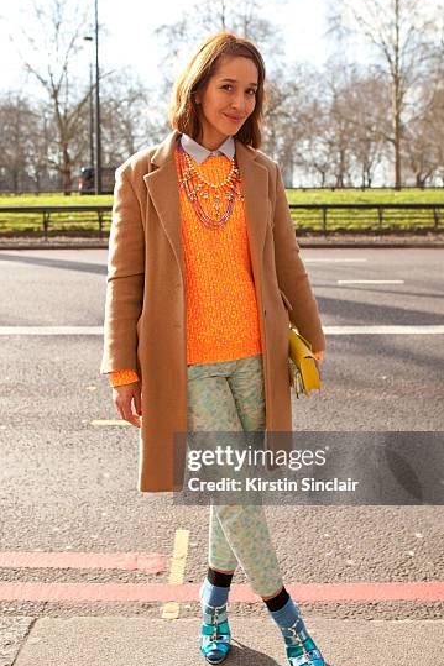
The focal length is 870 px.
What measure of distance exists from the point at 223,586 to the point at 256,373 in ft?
2.33

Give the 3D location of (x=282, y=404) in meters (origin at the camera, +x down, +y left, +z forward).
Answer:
(0.21, -0.18, 2.57)

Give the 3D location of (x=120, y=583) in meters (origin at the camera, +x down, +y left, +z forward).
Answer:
(0.95, 0.39, 3.30)

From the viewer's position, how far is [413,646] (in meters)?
2.74

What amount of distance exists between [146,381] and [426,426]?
3190mm

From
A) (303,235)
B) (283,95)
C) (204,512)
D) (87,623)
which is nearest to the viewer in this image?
(87,623)

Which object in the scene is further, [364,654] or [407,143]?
[407,143]

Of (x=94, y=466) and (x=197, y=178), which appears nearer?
(x=197, y=178)

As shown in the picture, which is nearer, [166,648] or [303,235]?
[166,648]

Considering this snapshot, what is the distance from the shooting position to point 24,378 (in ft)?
21.4

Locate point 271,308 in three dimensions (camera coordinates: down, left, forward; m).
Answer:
(-0.07, -0.14, 2.53)

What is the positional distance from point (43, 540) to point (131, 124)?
71.9m

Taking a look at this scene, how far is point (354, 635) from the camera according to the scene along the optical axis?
282cm

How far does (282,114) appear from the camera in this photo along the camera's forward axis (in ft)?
131

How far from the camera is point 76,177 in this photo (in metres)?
71.6

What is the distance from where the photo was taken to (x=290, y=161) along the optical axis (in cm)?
7661

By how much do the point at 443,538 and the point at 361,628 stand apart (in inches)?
39.1

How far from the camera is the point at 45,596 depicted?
3.20 metres

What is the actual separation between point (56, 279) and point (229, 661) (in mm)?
10058

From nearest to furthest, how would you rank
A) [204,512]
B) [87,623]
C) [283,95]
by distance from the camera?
[87,623] < [204,512] < [283,95]

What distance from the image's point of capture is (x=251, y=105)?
8.13 feet

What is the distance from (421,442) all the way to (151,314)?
2.96 metres

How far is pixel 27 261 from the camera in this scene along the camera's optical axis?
606 inches
